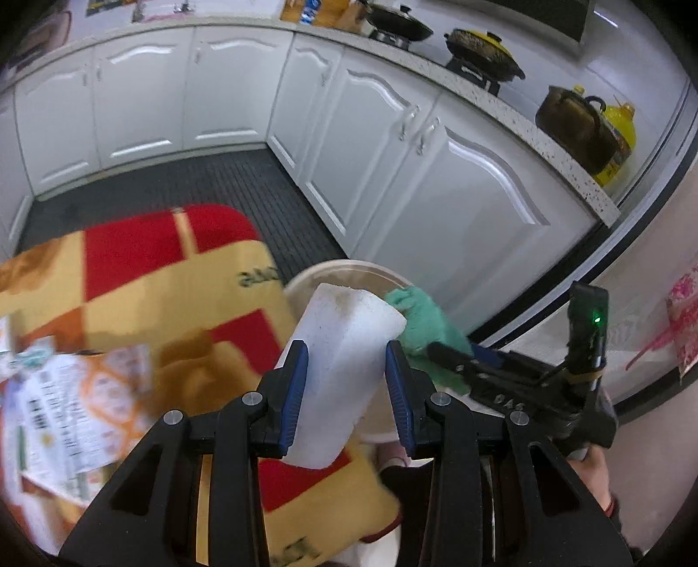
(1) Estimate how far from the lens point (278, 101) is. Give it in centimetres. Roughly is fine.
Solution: 109
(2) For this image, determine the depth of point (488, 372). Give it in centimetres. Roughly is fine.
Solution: 16
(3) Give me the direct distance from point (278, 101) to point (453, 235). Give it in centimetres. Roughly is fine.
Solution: 112
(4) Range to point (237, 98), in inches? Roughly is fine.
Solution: 39
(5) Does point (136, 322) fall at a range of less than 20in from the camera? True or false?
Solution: True.
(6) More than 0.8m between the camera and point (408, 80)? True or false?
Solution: False.
